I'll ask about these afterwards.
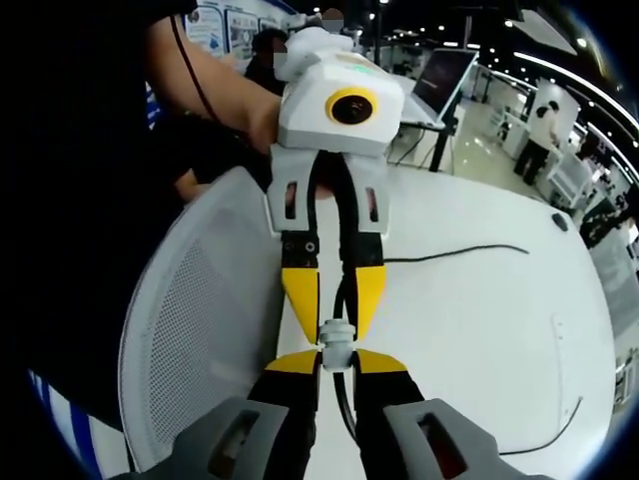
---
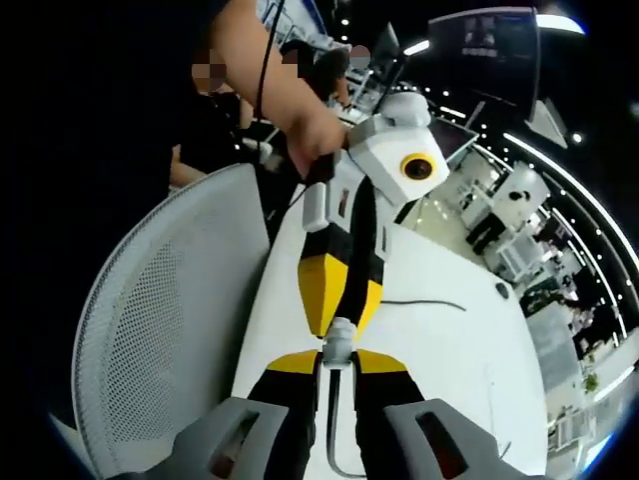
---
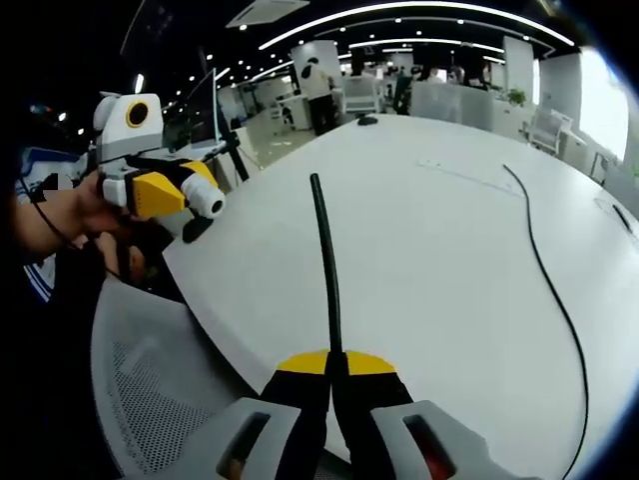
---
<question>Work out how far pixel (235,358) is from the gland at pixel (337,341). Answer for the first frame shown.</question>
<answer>Around 201 millimetres.</answer>
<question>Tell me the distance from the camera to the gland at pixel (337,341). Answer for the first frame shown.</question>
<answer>Around 112 millimetres.</answer>
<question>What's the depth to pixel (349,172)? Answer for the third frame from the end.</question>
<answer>Around 140 millimetres.</answer>
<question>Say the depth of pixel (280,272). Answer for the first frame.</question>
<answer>Around 342 millimetres.</answer>
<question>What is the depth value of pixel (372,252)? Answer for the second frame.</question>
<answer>Around 155 millimetres.</answer>
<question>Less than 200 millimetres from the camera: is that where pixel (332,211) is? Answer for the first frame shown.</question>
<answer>No.</answer>
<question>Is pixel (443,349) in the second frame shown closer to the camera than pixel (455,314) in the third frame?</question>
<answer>No.</answer>
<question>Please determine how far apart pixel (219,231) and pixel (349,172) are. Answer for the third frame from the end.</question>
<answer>Around 197 millimetres.</answer>
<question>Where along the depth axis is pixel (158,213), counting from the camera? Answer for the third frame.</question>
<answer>Around 103 millimetres.</answer>
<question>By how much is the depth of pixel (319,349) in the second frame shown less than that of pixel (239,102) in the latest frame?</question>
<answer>3967 millimetres.</answer>
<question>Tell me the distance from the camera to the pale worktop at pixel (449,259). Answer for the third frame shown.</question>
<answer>Around 273 millimetres.</answer>
